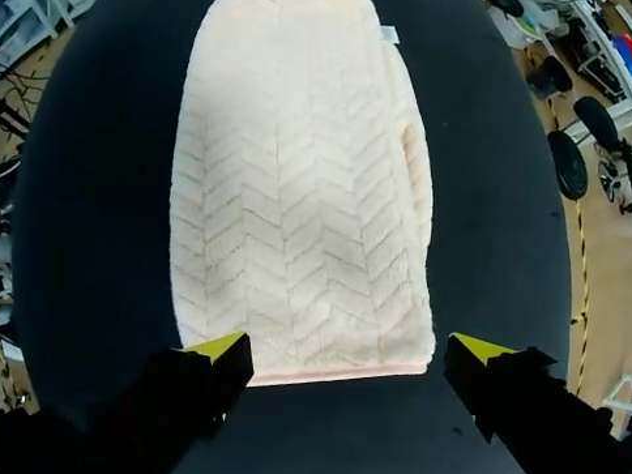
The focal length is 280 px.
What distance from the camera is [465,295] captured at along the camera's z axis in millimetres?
208

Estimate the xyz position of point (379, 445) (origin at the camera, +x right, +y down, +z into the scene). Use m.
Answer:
(0.049, 0.182, 0.184)

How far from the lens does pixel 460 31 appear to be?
0.255 m

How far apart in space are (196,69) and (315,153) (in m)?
0.140

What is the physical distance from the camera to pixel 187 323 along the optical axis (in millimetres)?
160

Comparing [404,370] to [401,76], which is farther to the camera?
[401,76]

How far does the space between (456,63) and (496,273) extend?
0.244 metres

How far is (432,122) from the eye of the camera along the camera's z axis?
0.229 metres

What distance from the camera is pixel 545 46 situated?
3.368 feet

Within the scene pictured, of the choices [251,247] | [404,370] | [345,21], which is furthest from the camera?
[345,21]

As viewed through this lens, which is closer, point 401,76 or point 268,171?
point 268,171

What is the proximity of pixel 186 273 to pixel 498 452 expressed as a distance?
0.362 metres

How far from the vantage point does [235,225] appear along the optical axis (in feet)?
0.568

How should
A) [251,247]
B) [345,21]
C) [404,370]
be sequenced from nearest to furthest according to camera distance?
[404,370], [251,247], [345,21]

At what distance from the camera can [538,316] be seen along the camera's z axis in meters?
0.212

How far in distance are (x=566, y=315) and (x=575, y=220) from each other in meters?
1.485

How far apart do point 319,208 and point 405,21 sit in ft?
0.899

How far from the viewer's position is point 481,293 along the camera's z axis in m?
0.210

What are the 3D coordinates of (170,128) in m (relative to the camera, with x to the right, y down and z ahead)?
(-0.133, -0.096, 0.208)

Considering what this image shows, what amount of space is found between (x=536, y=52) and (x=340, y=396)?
225.7 cm

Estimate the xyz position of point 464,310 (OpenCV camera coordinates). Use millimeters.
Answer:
(127, 63, 207)

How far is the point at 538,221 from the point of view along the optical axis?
226mm

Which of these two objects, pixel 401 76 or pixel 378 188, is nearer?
pixel 378 188
